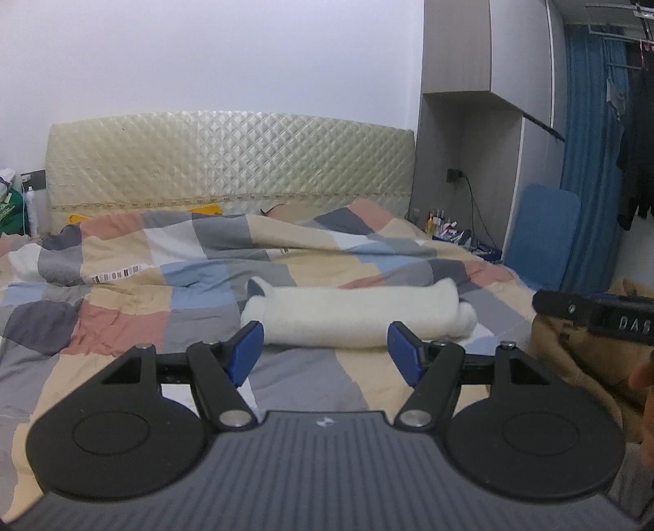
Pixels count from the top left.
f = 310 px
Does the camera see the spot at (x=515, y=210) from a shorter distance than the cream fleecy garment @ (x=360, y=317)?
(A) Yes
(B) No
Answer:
(B)
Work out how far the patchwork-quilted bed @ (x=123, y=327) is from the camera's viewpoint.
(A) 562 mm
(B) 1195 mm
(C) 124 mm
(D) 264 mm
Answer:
(A)
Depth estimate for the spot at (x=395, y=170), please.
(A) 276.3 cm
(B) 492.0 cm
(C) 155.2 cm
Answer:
(C)
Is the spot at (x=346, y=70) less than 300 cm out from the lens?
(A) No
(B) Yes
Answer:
(B)
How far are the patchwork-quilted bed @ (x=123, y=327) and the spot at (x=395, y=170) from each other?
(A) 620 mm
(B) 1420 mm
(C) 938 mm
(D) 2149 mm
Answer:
(B)
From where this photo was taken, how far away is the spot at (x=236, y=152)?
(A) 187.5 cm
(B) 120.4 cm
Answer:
(B)
